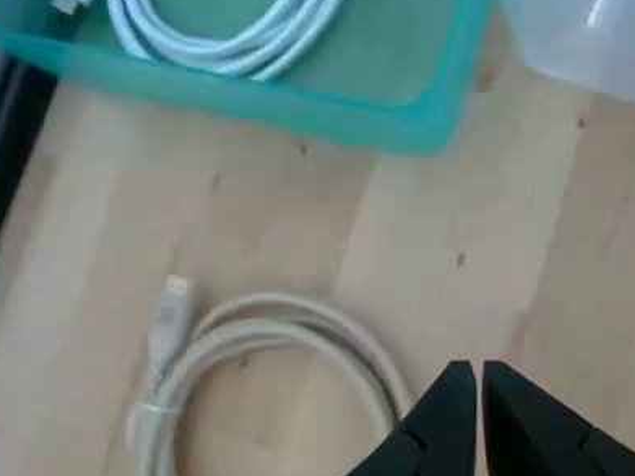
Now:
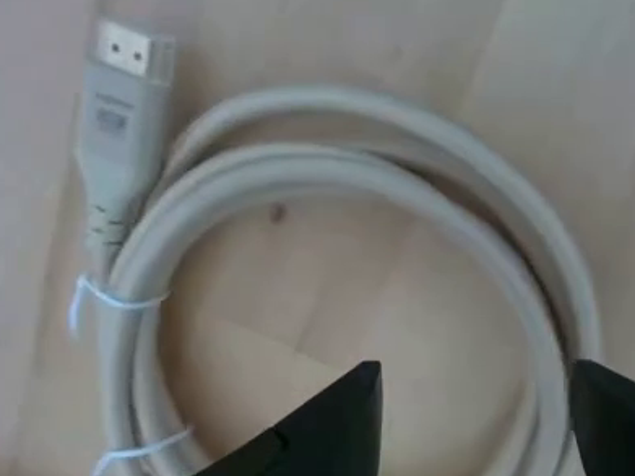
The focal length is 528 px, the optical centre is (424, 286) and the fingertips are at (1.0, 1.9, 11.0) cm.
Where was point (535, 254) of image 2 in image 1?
[376, 371]
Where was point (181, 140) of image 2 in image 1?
[198, 325]
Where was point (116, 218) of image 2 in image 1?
[162, 367]
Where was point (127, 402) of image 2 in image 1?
[152, 473]
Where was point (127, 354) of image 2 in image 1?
[157, 440]
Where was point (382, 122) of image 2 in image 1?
[298, 307]
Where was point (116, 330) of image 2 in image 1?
[154, 425]
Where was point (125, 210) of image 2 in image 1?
[168, 362]
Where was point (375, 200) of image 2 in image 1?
[294, 348]
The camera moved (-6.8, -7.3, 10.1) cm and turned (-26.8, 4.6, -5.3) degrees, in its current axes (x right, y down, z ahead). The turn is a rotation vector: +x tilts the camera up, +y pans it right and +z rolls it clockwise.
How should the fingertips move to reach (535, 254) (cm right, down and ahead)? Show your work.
Same point in image 1: (376, 371)
Lens distortion: small
Without the rotation = (376, 371) rotated by (26.8, -4.6, 5.3) degrees = (333, 110)
Shift in x = 333 - 535 = -202 px
Pixels from centre = 333 - 424 = -91 px
Depth = (focal length × move right - pixels from centre × move ahead) / shift = (528 × (-6.8) - (-91) × 10.1) / (-202) = (-3590.4 - (-919.1)) / (-202) = -2671.3 / (-202) = 13.2 cm
Right of the camera = (x - centre x) × depth / focal length = (535 - 424) × 13.2 / 528 = 2.8 cm
Down from the camera = (y - centre y) × depth / focal length = (254 - 286) × 13.2 / 528 = -0.8 cm
Offset = (right, down, depth) - fingertips = (2.8, -0.8, 13.2) - (1.0, 1.9, 11.0) = (1.8, -2.7, 2.2) cm
Would the fingertips close on that exact spot? no
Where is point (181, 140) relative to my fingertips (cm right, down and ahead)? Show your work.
Same point in image 1: (198, 325)
Lens distortion: small
Without the rotation = (198, 325) rotated by (26.8, -4.6, 5.3) degrees = (131, 35)
Shift in y = 35 - 140 = -105 px
Pixels from centre = 35 - 286 = -251 px
Depth = (focal length × move down - pixels from centre × move ahead) / shift = (528 × (-7.3) - (-251) × 10.1) / (-105) = (-3854.4 - (-2535.1)) / (-105) = -1319.3 / (-105) = 12.6 cm
Right of the camera = (x - centre x) × depth / focal length = (181 - 424) × 12.6 / 528 = -5.8 cm
Down from the camera = (y - centre y) × depth / focal length = (140 - 286) × 12.6 / 528 = -3.5 cm
Offset = (right, down, depth) - fingertips = (-5.8, -3.5, 12.6) - (1.0, 1.9, 11.0) = (-6.8, -5.4, 1.6) cm
Would the fingertips close on that exact spot? no
